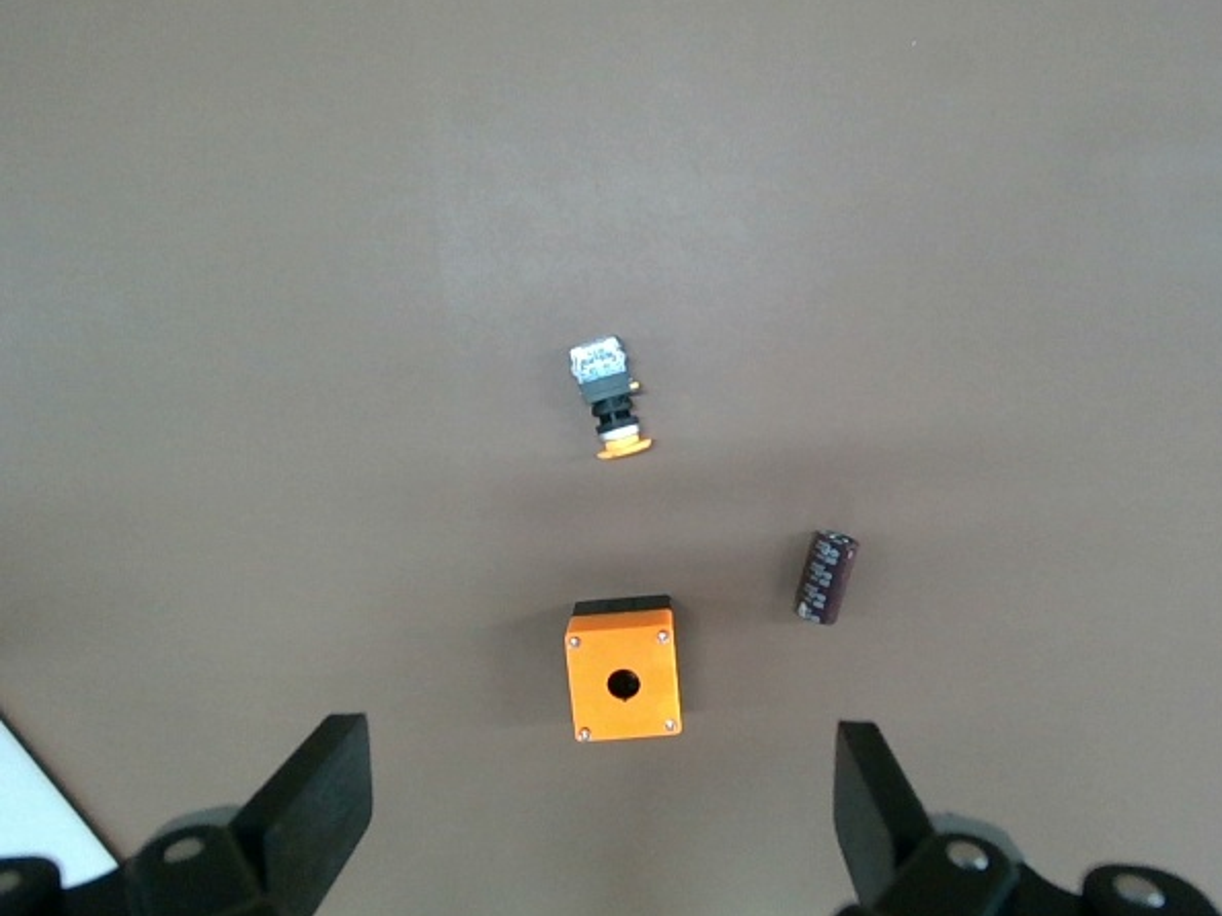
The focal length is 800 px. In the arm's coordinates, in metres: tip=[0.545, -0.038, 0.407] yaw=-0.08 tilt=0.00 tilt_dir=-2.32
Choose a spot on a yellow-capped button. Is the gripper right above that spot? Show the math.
Yellow-capped button: pixel (611, 403)
Where the gripper would land: (643, 467)
Offset right in the picture ≈ -0.021 m
Offset up in the picture ≈ 0.046 m
Picture right, in the arm's axes = (cos(yaw), sin(yaw)) = (cos(-0.08), sin(-0.08)) = (0.997, -0.080)
Picture up, in the arm's axes = (-sin(yaw), cos(yaw)) = (0.080, 0.997)
Move = offset right · picture right + offset up · picture up = -0.021 · (0.997, -0.080) + 0.046 · (0.080, 0.997) = (-0.017, 0.048) m
Target = tip + move = (0.545, -0.038) + (-0.017, 0.048) = (0.528, 0.010) m
Distance to move = √((-0.017)² + 0.048²) = 0.051 m
Lined up (within 0.02 m)? 0.051 ≥ 0.02, so no
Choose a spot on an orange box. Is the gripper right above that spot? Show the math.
Orange box: pixel (623, 674)
Where the gripper would land: (643, 467)
Offset right in the picture ≈ -0.015 m
Offset up in the picture ≈ -0.140 m
Picture right, in the arm's axes = (cos(yaw), sin(yaw)) = (cos(-0.08), sin(-0.08)) = (0.997, -0.080)
Picture up, in the arm's axes = (-sin(yaw), cos(yaw)) = (0.080, 0.997)
Move = offset right · picture right + offset up · picture up = -0.015 · (0.997, -0.080) + (-0.140) · (0.080, 0.997) = (-0.026, -0.138) m
Target = tip + move = (0.545, -0.038) + (-0.026, -0.138) = (0.519, -0.176) m
Distance to move = √((-0.026)² + (-0.138)²) = 0.140 m
Lined up (within 0.02 m)? 0.140 ≥ 0.02, so no
